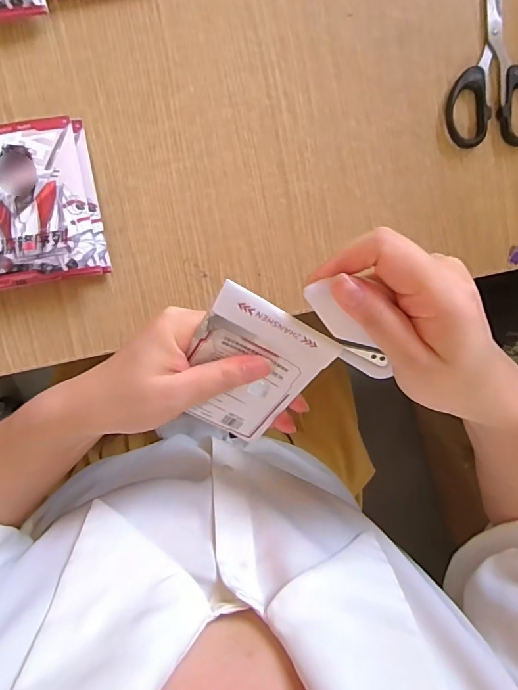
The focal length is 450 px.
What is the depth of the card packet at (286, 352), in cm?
26.3
